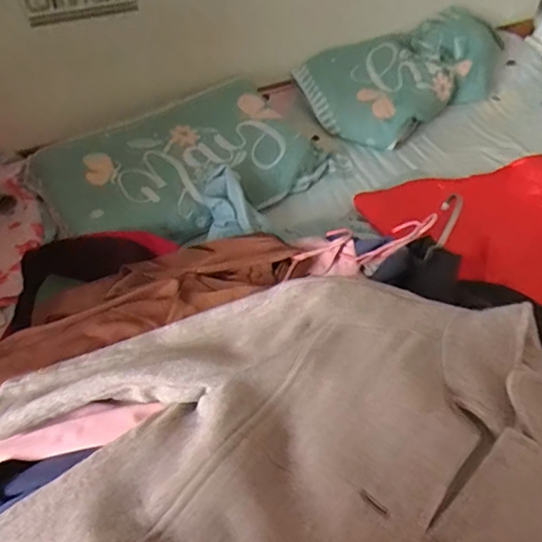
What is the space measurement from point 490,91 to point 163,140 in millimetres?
919

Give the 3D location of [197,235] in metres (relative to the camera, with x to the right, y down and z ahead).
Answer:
(-0.165, -0.080, 1.177)

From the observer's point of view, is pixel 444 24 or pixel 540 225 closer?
pixel 540 225

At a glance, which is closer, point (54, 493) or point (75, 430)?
point (54, 493)

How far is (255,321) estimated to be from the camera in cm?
63.5

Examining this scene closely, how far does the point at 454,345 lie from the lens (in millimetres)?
559

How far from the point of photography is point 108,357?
0.701 meters

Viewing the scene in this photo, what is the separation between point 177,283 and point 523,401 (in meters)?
0.529

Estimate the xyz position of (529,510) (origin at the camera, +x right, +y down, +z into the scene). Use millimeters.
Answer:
(230, 214, 462)

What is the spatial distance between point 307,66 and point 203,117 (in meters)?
0.362

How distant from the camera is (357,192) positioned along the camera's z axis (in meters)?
1.251

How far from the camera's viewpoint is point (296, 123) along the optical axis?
138.5 centimetres

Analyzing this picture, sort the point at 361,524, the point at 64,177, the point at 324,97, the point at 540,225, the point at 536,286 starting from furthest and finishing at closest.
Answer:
the point at 324,97, the point at 64,177, the point at 540,225, the point at 536,286, the point at 361,524

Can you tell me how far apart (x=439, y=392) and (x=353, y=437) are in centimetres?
9.5

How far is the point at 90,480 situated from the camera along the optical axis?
1.703ft

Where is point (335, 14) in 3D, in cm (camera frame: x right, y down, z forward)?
(24.9, -99.3, 204.0)

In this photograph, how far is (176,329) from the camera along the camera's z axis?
704 millimetres

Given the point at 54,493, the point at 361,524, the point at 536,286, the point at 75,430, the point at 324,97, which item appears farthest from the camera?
the point at 324,97

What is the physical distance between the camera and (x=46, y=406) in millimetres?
612

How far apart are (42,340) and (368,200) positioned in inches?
29.42

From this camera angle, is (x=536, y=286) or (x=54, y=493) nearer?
(x=54, y=493)

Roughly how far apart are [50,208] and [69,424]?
70.9 cm

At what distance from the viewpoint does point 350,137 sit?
1347 mm
